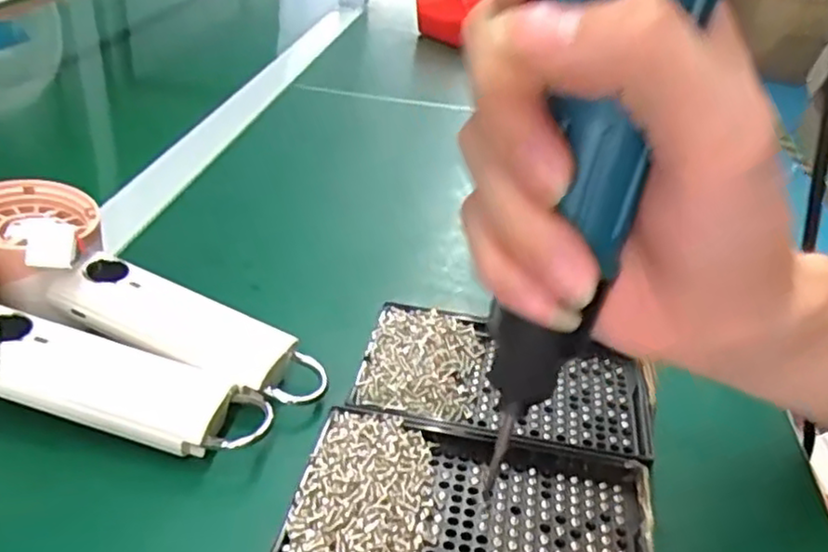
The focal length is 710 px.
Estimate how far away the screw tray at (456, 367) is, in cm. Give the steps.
Opposite edges: (364, 351), (652, 415)
Physical size ≈ 14.2 cm
Apparent size = sqrt((652 - 364)^2 + (415 - 351)^2) = 295 px
Distance from the camera = focal length * physical size / apparent size = 710 * 14.2 / 295 = 34.2 cm
